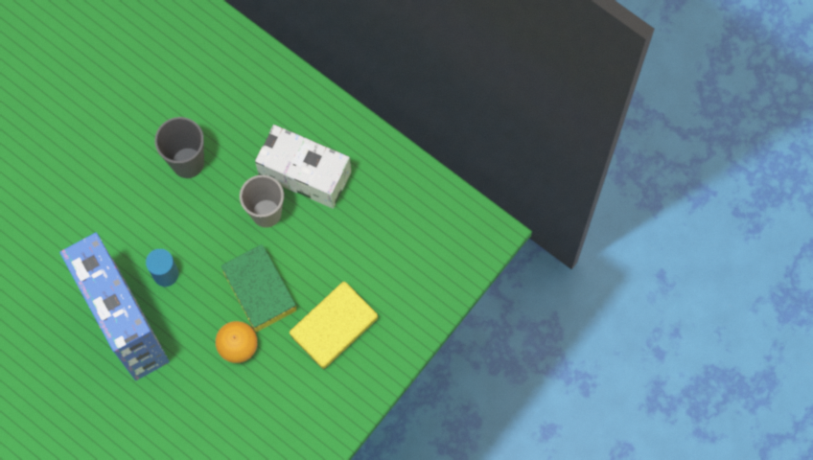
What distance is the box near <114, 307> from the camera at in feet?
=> 8.5
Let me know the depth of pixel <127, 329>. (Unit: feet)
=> 8.5
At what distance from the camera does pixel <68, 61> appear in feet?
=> 9.6
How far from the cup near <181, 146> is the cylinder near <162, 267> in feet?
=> 0.7
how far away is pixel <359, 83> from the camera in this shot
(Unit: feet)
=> 11.8
